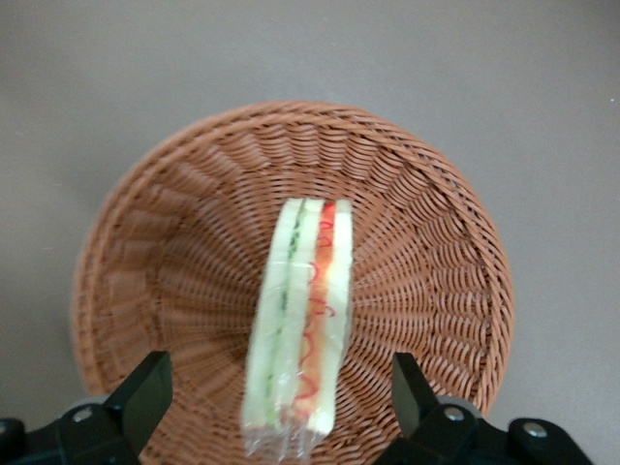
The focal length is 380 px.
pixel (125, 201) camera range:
240 mm
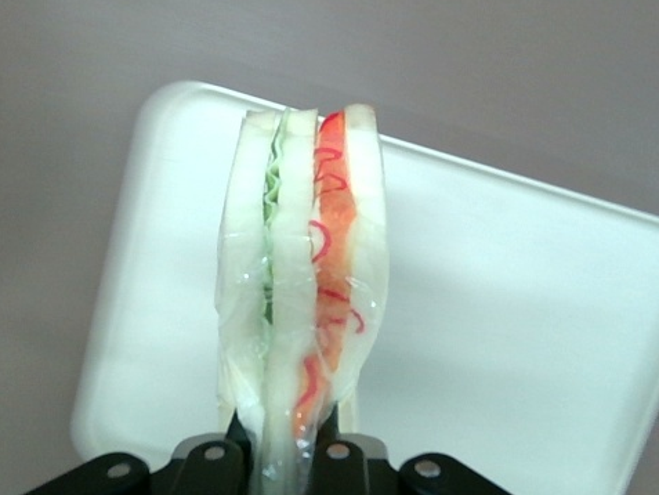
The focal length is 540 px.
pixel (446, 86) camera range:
339 mm
